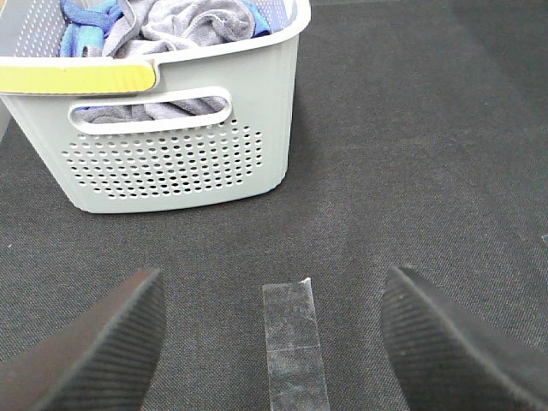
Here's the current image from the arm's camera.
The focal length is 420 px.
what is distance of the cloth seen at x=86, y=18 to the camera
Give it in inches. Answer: 19.8in
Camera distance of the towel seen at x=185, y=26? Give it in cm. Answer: 50.6cm
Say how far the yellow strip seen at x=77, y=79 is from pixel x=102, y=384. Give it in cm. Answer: 25.6cm
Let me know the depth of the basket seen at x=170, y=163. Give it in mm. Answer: 375mm
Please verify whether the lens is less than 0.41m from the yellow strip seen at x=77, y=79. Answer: Yes
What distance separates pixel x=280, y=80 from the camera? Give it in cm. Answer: 33.6cm
